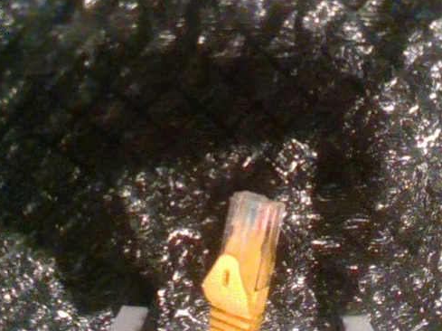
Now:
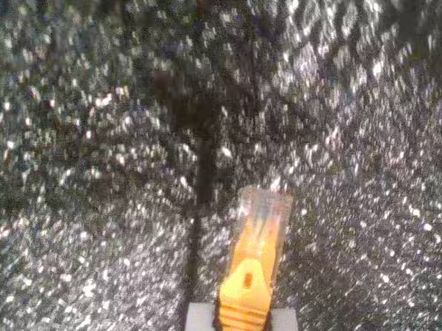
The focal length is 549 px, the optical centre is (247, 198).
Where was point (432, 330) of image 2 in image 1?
out of view
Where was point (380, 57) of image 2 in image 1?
out of view
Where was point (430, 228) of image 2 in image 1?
out of view
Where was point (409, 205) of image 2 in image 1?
out of view
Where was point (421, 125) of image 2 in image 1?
out of view
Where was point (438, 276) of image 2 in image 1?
out of view
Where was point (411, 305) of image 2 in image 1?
out of view
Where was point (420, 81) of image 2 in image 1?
out of view
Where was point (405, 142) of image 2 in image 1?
out of view
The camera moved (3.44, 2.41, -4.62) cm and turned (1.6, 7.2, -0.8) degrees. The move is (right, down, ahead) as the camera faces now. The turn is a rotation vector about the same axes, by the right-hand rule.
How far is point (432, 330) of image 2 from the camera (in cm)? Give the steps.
Same point in image 1: out of view, so can't triangulate
Depth by eye ~ 26.7 cm
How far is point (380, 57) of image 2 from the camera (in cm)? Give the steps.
Same point in image 1: out of view, so can't triangulate
Depth by eye ~ 19.4 cm
